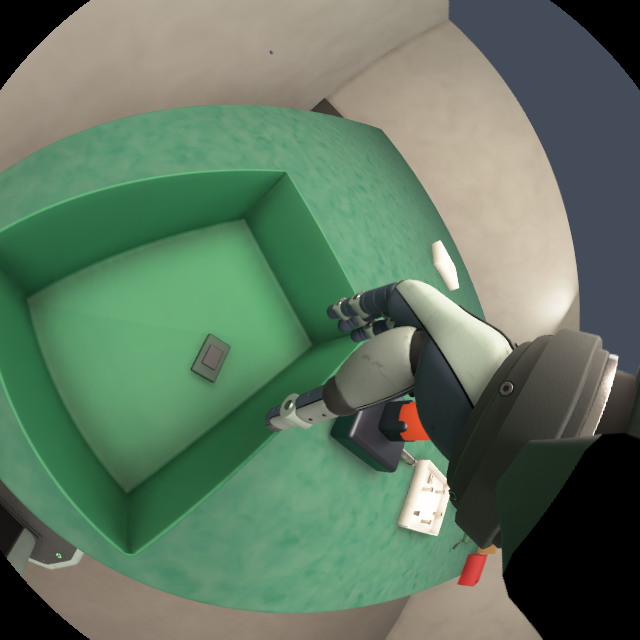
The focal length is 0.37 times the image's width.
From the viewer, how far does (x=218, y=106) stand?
0.36 meters

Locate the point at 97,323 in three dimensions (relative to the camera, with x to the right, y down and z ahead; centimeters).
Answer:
(-23.3, 0.4, 17.1)

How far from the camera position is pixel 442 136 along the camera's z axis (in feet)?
5.47

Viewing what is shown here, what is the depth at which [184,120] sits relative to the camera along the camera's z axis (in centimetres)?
29.5

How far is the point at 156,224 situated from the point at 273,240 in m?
0.17

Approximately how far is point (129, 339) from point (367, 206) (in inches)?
28.67

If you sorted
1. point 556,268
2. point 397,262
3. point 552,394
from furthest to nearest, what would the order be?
point 556,268 → point 397,262 → point 552,394

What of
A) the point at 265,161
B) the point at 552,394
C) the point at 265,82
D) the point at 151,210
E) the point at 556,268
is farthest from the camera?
the point at 556,268

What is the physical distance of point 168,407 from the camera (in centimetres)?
20.7

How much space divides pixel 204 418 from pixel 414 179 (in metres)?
2.08

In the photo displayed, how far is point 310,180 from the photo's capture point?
20.28 inches

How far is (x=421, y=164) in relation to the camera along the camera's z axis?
197.8 cm

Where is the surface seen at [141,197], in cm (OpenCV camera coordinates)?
(-16.0, -11.0, 15.1)

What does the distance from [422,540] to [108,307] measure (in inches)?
36.64

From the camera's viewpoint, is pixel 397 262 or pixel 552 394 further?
pixel 397 262

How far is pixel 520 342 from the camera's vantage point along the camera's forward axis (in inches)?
104.78

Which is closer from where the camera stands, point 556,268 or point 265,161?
point 265,161

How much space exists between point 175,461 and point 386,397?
231mm

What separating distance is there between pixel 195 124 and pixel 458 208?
8.695ft

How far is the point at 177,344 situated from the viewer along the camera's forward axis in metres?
0.23

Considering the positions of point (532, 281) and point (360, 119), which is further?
point (532, 281)

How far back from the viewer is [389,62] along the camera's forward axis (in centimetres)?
129.2

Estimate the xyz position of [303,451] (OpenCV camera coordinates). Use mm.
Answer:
(-24, 193, 311)
